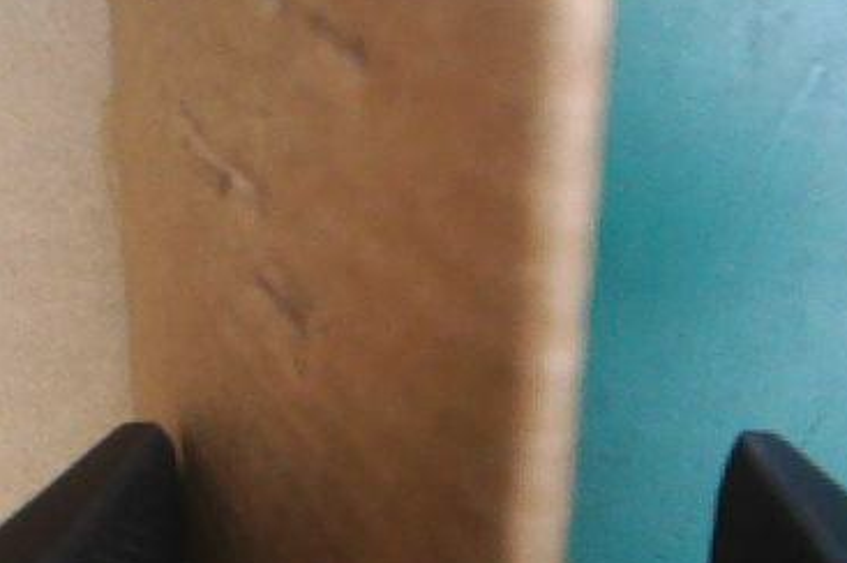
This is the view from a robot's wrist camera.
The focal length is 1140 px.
### Where does the brown board at <324, 356> lie vertically with respect to the gripper's line of approach, according to the wrist camera? Answer in inches.
1.1 inches up

### Is the brown board at <324, 356> to the gripper's left or to its right?
left

